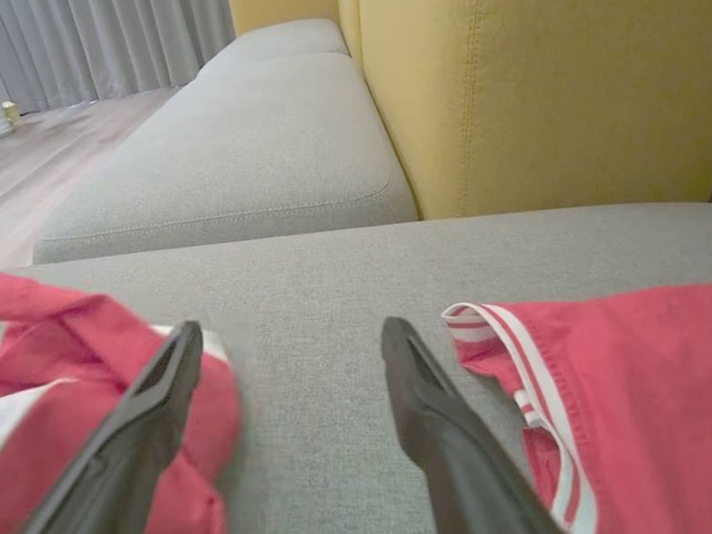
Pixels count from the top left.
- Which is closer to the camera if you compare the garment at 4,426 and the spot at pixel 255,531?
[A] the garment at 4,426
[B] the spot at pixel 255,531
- A
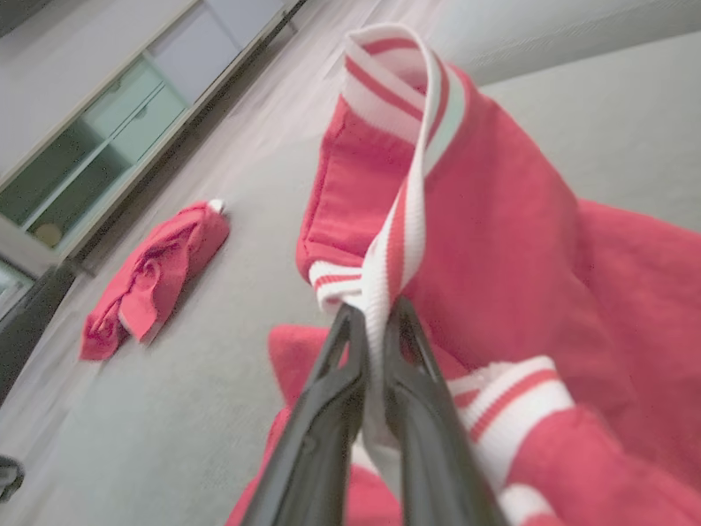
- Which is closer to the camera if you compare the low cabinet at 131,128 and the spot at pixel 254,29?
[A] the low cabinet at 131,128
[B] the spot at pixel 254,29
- A
